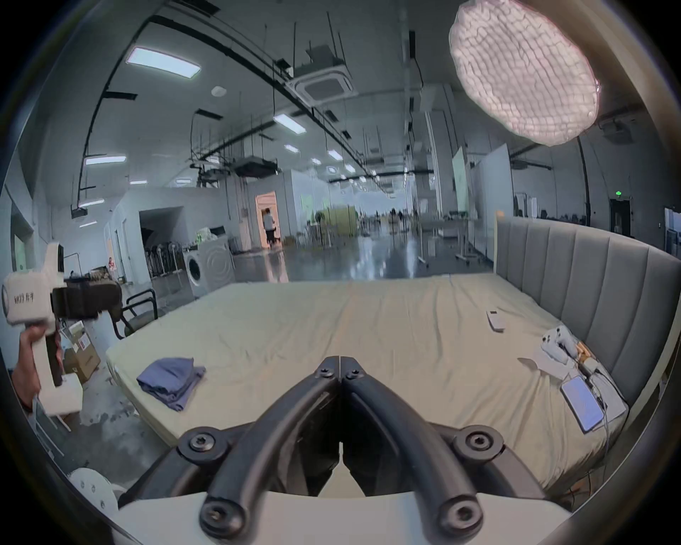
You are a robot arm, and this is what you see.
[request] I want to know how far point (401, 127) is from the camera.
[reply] Roughly 6.15m
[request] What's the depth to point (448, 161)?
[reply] Roughly 4.80m
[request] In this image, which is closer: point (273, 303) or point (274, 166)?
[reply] Point (273, 303)
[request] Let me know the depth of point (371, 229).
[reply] Roughly 7.02m
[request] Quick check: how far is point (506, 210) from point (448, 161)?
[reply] Roughly 3.72m
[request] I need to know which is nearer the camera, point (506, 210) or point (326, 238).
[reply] Point (506, 210)
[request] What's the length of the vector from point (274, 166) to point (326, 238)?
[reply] Roughly 3.64m
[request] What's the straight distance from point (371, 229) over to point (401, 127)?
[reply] Roughly 4.27m
